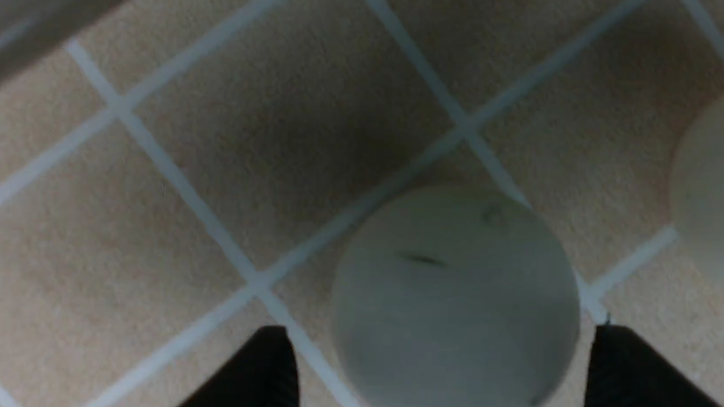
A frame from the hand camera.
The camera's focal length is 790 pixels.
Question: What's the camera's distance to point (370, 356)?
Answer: Maybe 11.6 cm.

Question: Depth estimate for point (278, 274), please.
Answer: About 14.5 cm.

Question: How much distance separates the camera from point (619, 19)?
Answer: I'd say 14.3 cm.

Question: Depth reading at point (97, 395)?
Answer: It's about 14.6 cm away.

